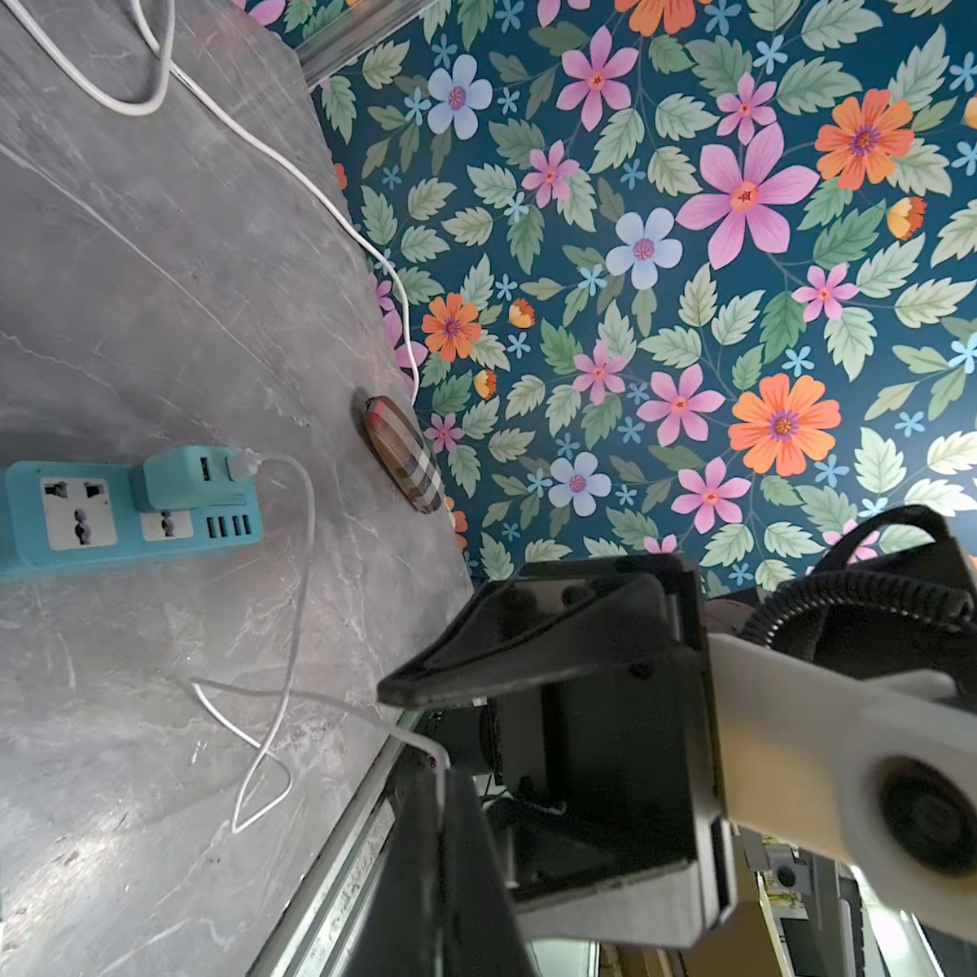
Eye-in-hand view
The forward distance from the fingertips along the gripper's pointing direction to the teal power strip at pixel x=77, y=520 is 0.178 metres.
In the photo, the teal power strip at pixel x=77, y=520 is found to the left of the gripper.
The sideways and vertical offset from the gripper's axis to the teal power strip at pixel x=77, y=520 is 0.188 metres left and 0.049 metres down.
